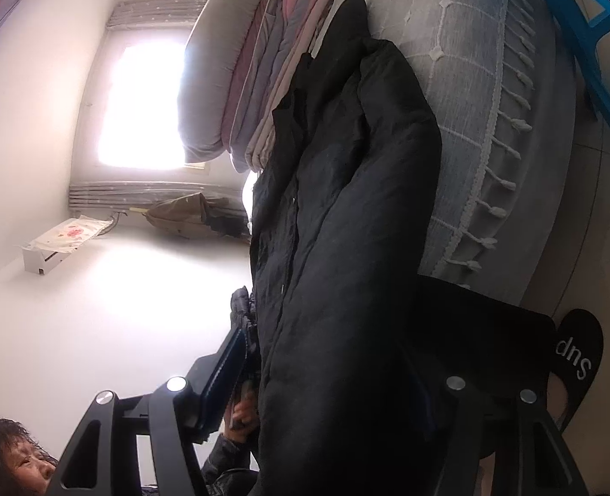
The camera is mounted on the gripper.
Operator: Pixel <115, 353> is less than 0.6 m from camera, true? (Y/N)
Robot: N
Operator: Pixel <372, 62> is less than 0.2 m from camera, true? (Y/N)
Robot: N
Operator: Pixel <139, 281> is less than 0.8 m from camera, true? (Y/N)
Robot: N
